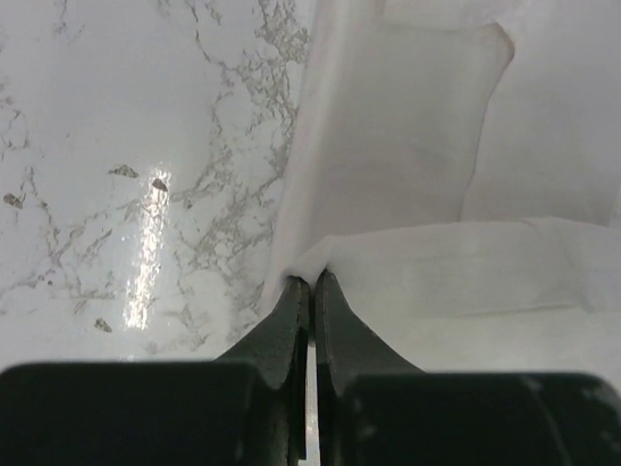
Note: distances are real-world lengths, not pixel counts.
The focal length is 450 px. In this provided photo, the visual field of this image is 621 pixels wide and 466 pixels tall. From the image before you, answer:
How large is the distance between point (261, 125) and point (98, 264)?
12.4 cm

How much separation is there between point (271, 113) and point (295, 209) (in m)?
0.06

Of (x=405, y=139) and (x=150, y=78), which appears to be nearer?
(x=150, y=78)

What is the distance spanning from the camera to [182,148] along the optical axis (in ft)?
0.83

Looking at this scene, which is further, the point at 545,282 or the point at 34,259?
the point at 545,282

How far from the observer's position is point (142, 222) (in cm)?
25.7

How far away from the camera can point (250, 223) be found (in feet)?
0.87

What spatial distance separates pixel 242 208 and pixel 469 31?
6.75 inches

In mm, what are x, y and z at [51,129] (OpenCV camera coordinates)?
(-141, -57, 244)

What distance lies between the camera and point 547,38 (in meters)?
0.27

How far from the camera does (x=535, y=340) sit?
0.29 m

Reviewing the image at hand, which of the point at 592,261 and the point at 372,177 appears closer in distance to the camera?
the point at 372,177

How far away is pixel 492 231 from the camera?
282 mm

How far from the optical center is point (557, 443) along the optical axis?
30 mm

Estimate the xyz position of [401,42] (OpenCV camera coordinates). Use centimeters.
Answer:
(5.3, -11.1, 25.8)

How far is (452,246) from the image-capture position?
0.28 metres

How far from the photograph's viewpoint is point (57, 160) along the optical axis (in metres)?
0.25

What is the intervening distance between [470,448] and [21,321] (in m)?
0.29

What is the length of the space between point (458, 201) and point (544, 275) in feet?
0.25

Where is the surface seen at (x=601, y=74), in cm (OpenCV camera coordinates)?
(18.4, -10.0, 27.5)

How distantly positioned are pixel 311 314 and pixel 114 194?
0.18 meters
